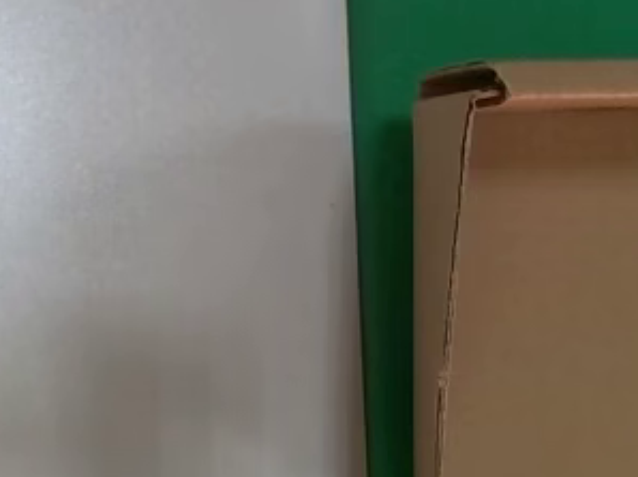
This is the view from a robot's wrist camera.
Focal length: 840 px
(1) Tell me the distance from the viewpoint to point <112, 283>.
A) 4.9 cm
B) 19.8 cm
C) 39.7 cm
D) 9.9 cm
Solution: B
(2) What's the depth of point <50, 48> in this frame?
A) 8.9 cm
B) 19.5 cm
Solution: B
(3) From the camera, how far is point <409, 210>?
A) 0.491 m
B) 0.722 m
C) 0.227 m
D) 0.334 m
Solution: C
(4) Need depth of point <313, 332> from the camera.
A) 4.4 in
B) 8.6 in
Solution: B
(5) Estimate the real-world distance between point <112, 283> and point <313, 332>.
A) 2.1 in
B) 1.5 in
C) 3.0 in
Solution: A
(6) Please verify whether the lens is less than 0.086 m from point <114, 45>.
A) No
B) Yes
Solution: A
